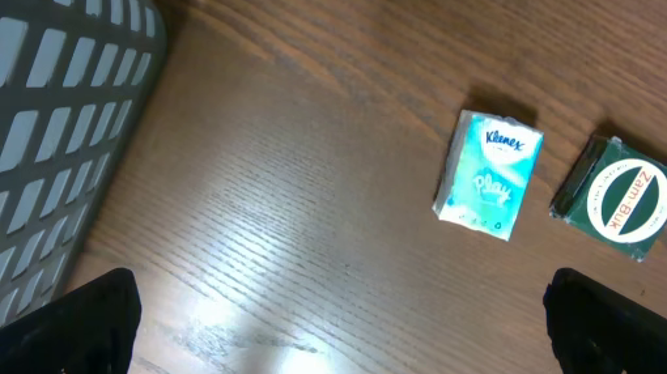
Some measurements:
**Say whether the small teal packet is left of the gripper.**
No.

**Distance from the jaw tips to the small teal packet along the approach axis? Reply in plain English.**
Looking down the gripper's axis, the fingertips are behind the small teal packet by 175 millimeters.

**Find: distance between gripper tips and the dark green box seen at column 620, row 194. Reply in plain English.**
The dark green box is located 260 millimeters from the end effector's fingertips.

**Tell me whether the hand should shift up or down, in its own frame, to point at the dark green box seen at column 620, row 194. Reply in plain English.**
In the end effector's frame, the vertical direction toward the dark green box seen at column 620, row 194 is down.

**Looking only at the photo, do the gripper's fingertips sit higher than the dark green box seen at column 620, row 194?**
No.

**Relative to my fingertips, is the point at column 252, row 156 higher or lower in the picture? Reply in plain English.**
The point at column 252, row 156 is higher in the picture.

